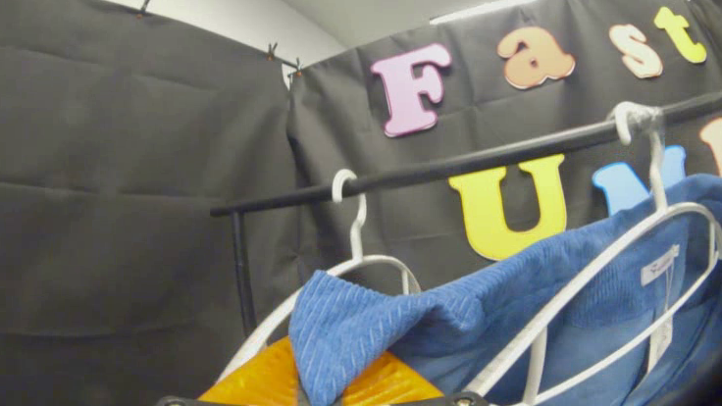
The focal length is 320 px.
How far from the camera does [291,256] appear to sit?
3.236 ft

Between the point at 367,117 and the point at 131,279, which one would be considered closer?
the point at 131,279

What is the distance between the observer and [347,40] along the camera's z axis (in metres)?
2.655

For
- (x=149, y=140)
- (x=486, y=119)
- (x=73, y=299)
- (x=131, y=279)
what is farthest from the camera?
(x=486, y=119)

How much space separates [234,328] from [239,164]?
0.570 m

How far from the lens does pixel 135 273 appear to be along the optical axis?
590mm

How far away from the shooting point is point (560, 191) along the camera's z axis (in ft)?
2.372

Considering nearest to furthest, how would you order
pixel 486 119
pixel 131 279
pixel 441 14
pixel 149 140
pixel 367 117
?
pixel 131 279
pixel 149 140
pixel 486 119
pixel 367 117
pixel 441 14

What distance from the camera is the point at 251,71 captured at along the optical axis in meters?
1.110

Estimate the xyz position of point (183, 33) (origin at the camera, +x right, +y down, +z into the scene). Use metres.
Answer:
(-0.656, -0.715, 0.876)

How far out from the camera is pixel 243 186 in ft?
3.020

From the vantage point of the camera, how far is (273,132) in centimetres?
108.5

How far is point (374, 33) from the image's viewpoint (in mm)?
2577

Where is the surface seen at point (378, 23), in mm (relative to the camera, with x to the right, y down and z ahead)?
(211, -1836, 2413)

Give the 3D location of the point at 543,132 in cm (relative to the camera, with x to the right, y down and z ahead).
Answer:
(53.7, -20.8, 77.5)

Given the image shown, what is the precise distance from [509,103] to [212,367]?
120.0 centimetres

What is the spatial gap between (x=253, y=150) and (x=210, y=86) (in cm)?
30.7

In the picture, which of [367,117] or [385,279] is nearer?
[385,279]

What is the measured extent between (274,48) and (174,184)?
929 mm

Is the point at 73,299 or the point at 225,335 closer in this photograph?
the point at 73,299

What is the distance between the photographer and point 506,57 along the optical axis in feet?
2.774

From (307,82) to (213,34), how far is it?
471 millimetres

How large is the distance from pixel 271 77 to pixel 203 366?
1232 mm
